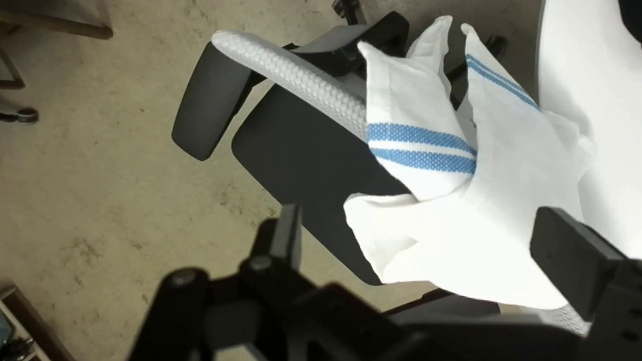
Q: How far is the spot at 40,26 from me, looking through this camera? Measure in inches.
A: I'd say 48.2 inches.
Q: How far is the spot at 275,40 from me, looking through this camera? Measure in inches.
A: I'd say 50.0 inches.
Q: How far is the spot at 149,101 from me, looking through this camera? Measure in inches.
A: I'd say 58.3 inches.
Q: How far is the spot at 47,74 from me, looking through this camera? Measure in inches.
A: I'd say 61.7 inches.
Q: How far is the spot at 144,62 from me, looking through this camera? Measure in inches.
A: I'd say 56.5 inches.
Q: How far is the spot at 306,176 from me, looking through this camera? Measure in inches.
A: I'd say 36.3 inches.
